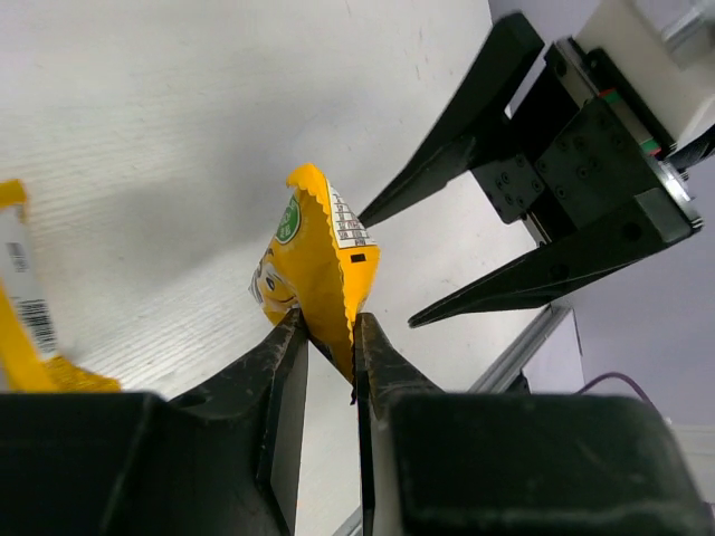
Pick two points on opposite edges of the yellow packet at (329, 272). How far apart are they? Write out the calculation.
Physical size ≈ 3.6 cm
Opposite edges: (262, 258), (371, 282)
Size in pixels = √((371 - 262)² + (282 - 258)²) = 112 px
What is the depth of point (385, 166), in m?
0.432
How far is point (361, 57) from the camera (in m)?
0.410
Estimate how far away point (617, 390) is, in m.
0.744
